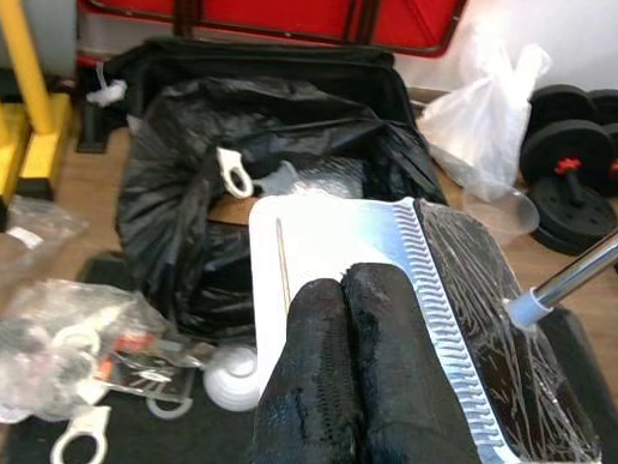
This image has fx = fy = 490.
<question>Compute the depth of the black rubbish bag at column 183, row 166 in camera coordinates. [centimetres]</question>
<answer>about 75.4 centimetres</answer>
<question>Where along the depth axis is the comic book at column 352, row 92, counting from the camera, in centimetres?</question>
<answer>I'd need a view that shows the comic book, and this one doesn't.</answer>
